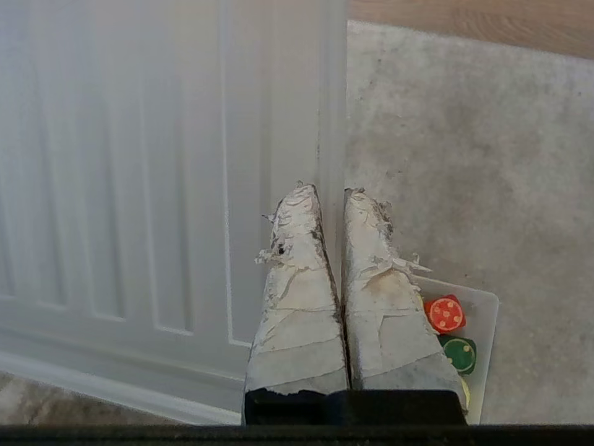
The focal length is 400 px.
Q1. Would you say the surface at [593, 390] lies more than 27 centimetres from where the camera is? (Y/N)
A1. Y

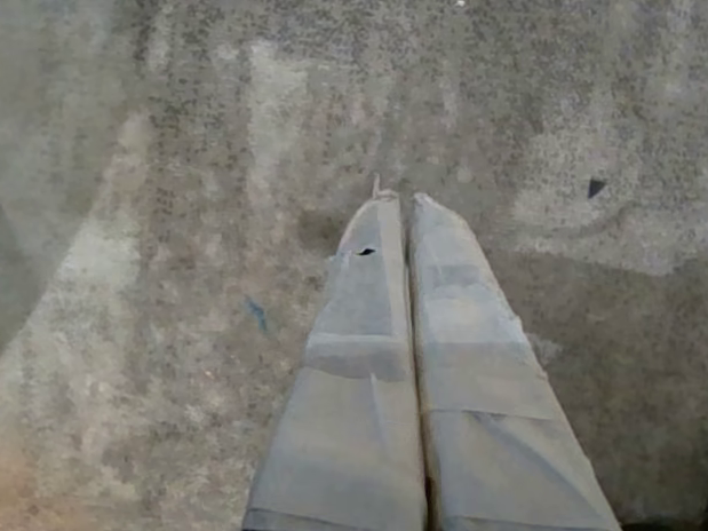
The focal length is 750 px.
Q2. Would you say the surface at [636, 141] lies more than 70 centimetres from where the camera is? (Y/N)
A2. N

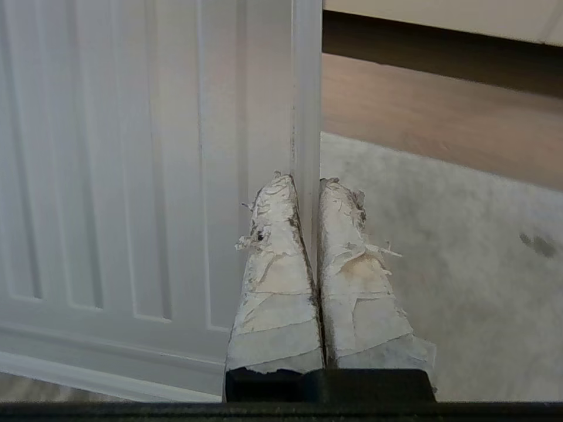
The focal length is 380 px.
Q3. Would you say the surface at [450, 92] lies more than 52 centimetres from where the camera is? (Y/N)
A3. Y

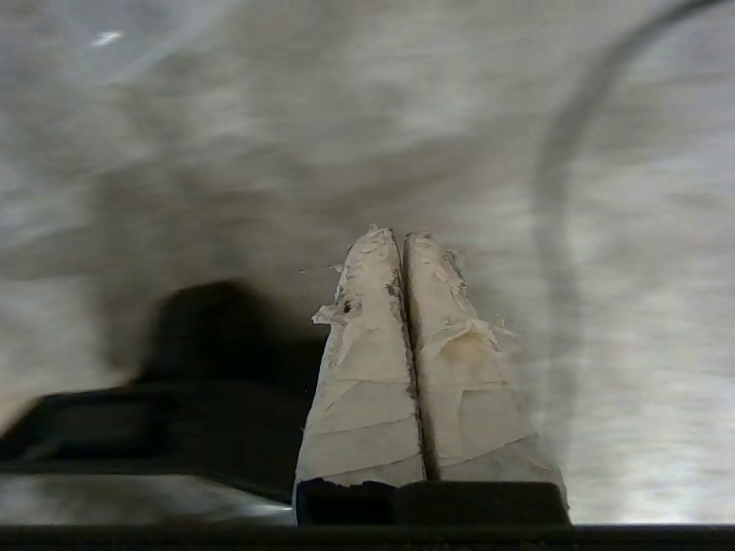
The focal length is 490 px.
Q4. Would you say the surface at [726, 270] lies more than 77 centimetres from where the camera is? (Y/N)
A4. N

